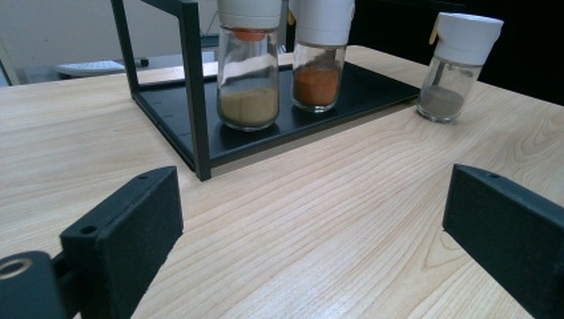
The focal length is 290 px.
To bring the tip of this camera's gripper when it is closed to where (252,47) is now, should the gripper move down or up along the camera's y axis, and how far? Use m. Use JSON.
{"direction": "up", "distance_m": 0.114}

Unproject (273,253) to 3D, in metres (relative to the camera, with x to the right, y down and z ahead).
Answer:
(-0.006, 0.066, 0.204)

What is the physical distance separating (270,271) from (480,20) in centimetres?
37.9

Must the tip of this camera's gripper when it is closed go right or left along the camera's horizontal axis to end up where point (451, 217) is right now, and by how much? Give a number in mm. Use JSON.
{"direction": "right", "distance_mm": 48}

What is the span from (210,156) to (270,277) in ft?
0.434

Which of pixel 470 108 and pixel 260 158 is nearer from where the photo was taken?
pixel 260 158

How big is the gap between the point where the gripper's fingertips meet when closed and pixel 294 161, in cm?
19.2

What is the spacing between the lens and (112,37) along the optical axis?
4.420 ft

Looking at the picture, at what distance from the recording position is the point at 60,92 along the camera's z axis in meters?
0.399

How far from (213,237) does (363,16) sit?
3.592 ft

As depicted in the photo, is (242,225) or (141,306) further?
(242,225)

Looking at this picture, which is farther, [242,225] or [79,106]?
[79,106]

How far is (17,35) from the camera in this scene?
45.19 inches

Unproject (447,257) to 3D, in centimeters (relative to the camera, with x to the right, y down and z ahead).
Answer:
(12.4, 7.3, 21.5)

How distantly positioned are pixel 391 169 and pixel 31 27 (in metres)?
1.513

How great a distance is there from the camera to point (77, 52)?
1291 millimetres

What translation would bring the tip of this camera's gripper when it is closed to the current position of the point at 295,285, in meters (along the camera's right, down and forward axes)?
(-0.001, 0.073, 0.072)

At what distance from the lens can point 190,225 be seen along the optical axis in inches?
8.66

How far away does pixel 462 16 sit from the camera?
36.5 centimetres

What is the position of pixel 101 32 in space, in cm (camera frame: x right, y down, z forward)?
(-82.3, -58.3, 130.8)

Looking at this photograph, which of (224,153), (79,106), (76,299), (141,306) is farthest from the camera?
(79,106)

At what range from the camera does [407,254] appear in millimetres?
214

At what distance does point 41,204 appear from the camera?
0.738 feet

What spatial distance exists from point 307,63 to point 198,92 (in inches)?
7.13

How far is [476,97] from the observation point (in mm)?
542

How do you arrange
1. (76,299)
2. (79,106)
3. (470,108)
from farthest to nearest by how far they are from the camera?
(470,108)
(79,106)
(76,299)

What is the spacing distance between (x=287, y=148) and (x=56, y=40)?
1.412m
